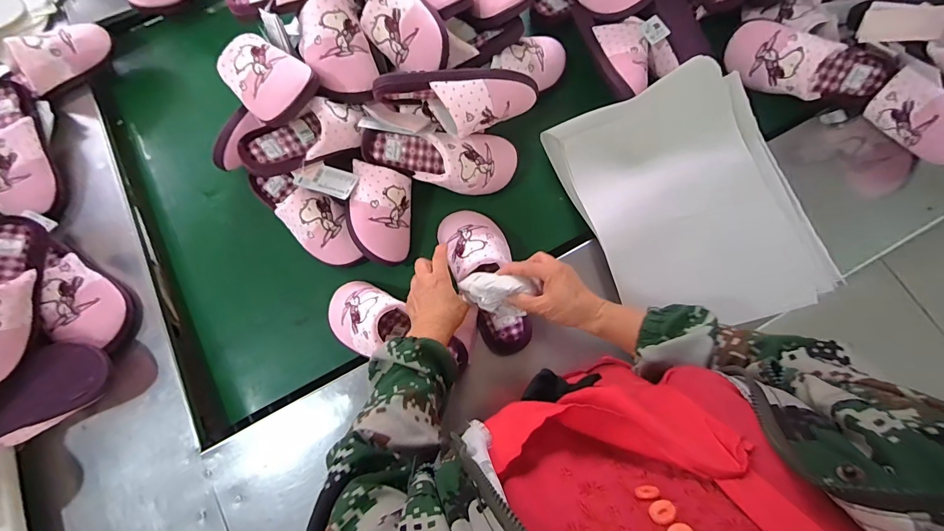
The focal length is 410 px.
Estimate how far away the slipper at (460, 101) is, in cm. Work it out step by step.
Edge pixels: (375, 99), (538, 89)
Actual size across the view ~ 23.8 cm
Size in pixels = sqrt((538 - 375)**2 + (99 - 89)**2) = 163 px
Depth = focal length * actual size / size in pixels = 410 * 23.8 / 163 = 59.9 cm
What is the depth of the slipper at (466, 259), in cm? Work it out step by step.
Edge pixels: (457, 211), (521, 350)
Actual size across the view ~ 22.8 cm
Size in pixels = sqrt((521 - 457)**2 + (350 - 211)**2) = 153 px
Depth = focal length * actual size / size in pixels = 410 * 22.8 / 153 = 61.1 cm
